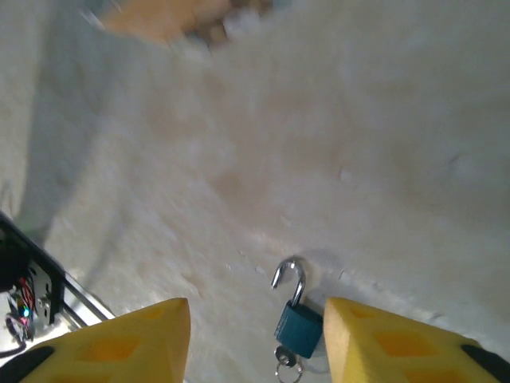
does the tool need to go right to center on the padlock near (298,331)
yes
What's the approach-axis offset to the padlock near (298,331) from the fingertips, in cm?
About 5.7 cm.
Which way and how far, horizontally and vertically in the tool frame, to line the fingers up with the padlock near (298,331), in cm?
Right by 2.4 cm; down by 7.4 cm.
